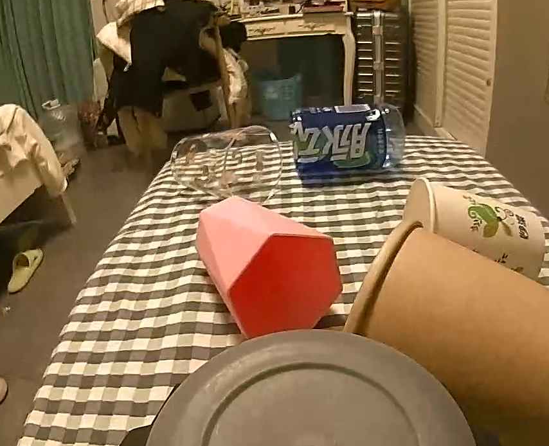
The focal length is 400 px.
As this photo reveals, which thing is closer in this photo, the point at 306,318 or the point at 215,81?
the point at 306,318

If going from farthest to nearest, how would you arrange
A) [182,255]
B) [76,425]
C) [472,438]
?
[182,255], [76,425], [472,438]

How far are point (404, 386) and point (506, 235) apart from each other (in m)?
0.164

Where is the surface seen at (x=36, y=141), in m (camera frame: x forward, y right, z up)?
(1.326, -0.923, 0.353)

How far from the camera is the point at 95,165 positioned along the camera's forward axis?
2252mm

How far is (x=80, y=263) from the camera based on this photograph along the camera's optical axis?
4.276ft

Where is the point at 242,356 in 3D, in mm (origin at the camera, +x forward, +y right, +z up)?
(83, -7, -29)

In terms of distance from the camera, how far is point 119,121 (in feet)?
6.996

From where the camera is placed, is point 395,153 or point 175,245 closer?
point 175,245

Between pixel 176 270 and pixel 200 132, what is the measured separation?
7.329ft

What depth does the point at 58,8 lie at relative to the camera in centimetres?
252.0

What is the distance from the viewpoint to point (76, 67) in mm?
2762

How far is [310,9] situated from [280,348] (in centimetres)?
231.1

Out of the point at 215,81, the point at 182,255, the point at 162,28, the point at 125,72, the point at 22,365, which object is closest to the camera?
the point at 182,255

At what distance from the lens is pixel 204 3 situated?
1524 mm

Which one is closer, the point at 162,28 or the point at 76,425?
the point at 76,425

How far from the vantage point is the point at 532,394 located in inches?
4.02

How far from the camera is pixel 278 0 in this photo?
2.162 meters

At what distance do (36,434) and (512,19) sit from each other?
135.6cm

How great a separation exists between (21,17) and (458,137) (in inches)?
135.35

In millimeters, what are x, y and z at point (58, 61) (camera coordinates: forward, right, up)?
(2743, -1783, 1401)

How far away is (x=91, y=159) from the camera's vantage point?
2378mm

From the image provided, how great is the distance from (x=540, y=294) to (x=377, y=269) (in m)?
0.066
